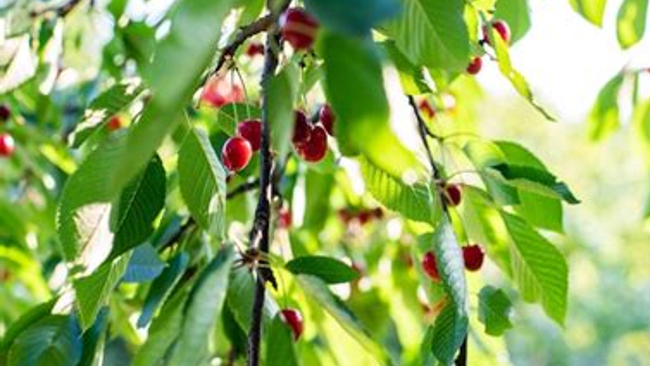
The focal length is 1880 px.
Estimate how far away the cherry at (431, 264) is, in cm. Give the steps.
Endpoints: (428, 251), (435, 281)
True size ≈ 2.3 cm
Apparent size = √((435 − 428)² + (281 − 251)²) = 31 px
Distance from the camera = focal length × true size / apparent size = 1880 × 2.3 / 31 = 139.5 cm
